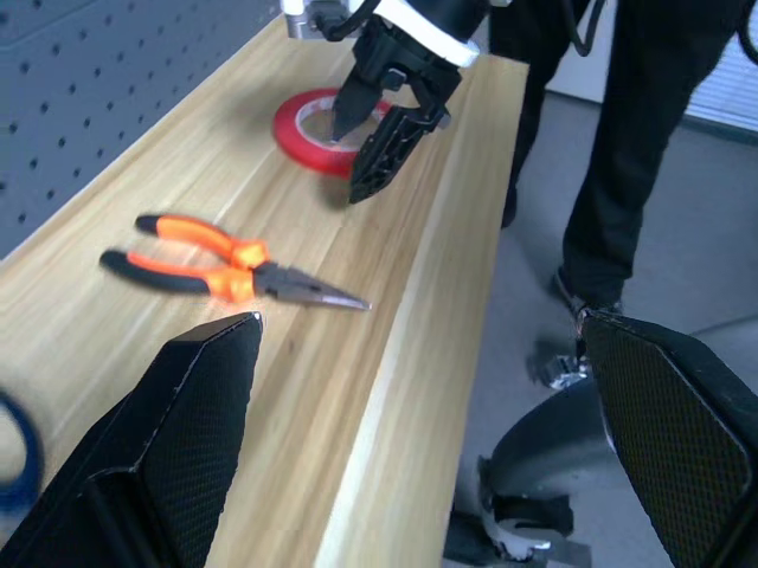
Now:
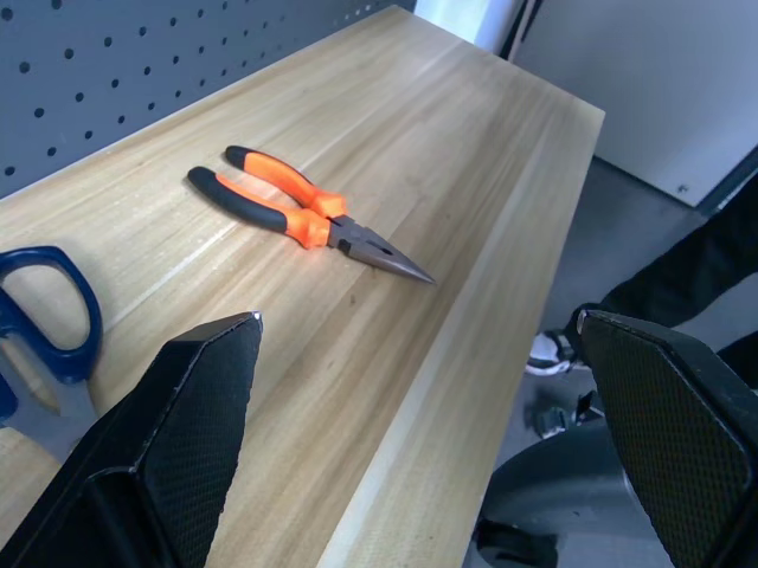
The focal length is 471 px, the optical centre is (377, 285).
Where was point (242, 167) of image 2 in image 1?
[156, 234]
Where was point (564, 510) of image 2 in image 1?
[564, 474]
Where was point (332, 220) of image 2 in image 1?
[254, 270]
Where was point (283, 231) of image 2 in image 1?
[208, 294]
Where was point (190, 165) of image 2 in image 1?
[101, 248]
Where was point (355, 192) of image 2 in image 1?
[278, 227]
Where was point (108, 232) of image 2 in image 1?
[31, 342]
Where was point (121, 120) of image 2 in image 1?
[22, 218]
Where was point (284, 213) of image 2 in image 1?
[203, 278]
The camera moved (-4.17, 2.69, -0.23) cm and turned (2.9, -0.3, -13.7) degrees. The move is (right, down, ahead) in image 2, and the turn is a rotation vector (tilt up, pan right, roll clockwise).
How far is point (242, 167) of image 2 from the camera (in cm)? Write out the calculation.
Same point in image 1: (156, 234)
Lens distortion: small
Without the rotation = (156, 234) rotated by (-2.9, 0.3, 13.7) degrees = (176, 208)
Parallax in x = 176 - 242 = -66 px
Pixels from centre = 176 - 377 = -201 px
Depth = (focal length · move right - pixels from centre · move ahead) / parallax = (471 · (-4.17) - (-201) · (-0.23)) / (-66) = (-1964.07 - 46.23) / (-66) = -2010.3 / (-66) = 30.5 cm
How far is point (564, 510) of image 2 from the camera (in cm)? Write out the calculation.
Same point in image 1: (564, 474)
Lens distortion: small
Without the rotation = (564, 474) rotated by (-2.9, 0.3, 13.7) degrees = (517, 543)
Parallax in x = 517 - 564 = -47 px
Pixels from centre = 517 - 377 = 140 px
Depth = (focal length · move right - pixels from centre · move ahead) / parallax = (471 · (-4.17) - 140 · (-0.23)) / (-47) = (-1964.07 - (-32.2)) / (-47) = -1931.87 / (-47) = 41.1 cm
